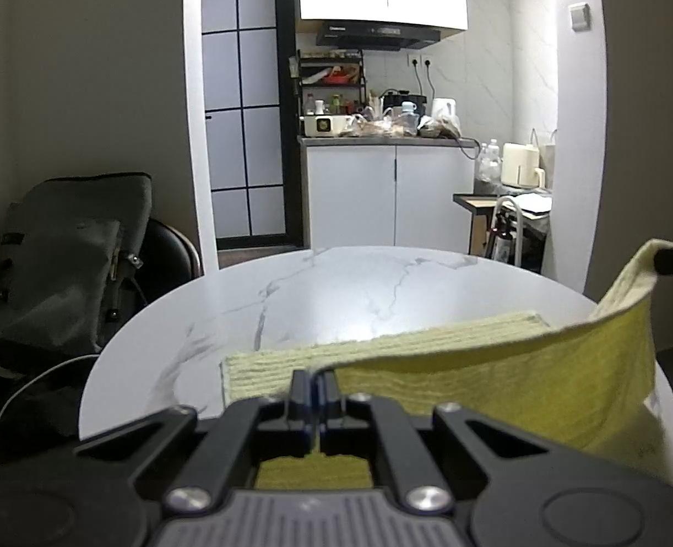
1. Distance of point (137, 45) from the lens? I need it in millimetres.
Point (137, 45) sits about 734 mm away.
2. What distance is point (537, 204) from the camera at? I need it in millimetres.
Roughly 1401 mm.
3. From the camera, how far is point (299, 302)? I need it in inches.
18.2 in from the camera.
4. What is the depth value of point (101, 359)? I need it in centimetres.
34.3 cm from the camera.
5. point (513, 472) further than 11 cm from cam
No
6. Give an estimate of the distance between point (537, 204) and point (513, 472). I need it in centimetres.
Roughly 155.4 cm in a straight line.
